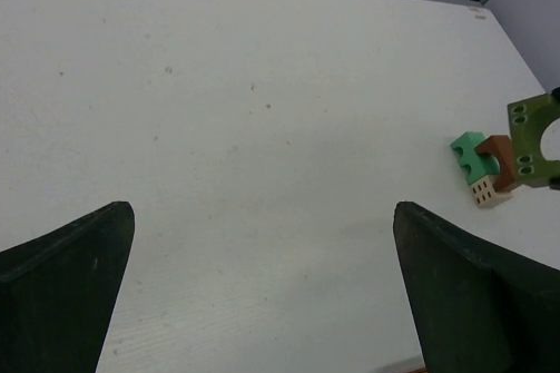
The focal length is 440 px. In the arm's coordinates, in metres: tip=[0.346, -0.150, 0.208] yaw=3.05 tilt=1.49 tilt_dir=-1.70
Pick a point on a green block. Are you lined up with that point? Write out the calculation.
Green block: at (532, 115)
Going straight down, the gripper lands at: (161, 360)
Error right in the picture ≈ 0.236 m
Error up in the picture ≈ 0.160 m
Picture right, in the arm's axes = (cos(yaw), sin(yaw)) = (cos(3.05), sin(3.05)) = (-0.996, 0.091)
Picture up, in the arm's axes = (-sin(yaw), cos(yaw)) = (-0.091, -0.996)
Move = error right · picture right + error up · picture up = 0.236 · (-0.996, 0.091) + 0.160 · (-0.091, -0.996) = (-0.250, -0.138) m
Goal = tip + move = (0.346, -0.150) + (-0.250, -0.138) = (0.096, -0.288) m
Distance to move = √((-0.250)² + (-0.138)²) = 0.286 m
Lined up (within 0.02 m)? 0.286 ≥ 0.02, so no
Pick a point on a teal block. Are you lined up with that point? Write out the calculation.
Teal block: at (478, 167)
Going straight down, the gripper lands at: (161, 360)
Error right in the picture ≈ 0.336 m
Error up in the picture ≈ 0.233 m
Picture right, in the arm's axes = (cos(yaw), sin(yaw)) = (cos(3.05), sin(3.05)) = (-0.996, 0.091)
Picture up, in the arm's axes = (-sin(yaw), cos(yaw)) = (-0.091, -0.996)
Move = error right · picture right + error up · picture up = 0.336 · (-0.996, 0.091) + 0.233 · (-0.091, -0.996) = (-0.356, -0.201) m
Goal = tip + move = (0.346, -0.150) + (-0.356, -0.201) = (-0.010, -0.351) m
Distance to move = √((-0.356)² + (-0.201)²) = 0.409 m
Lined up (within 0.02 m)? 0.409 ≥ 0.02, so no
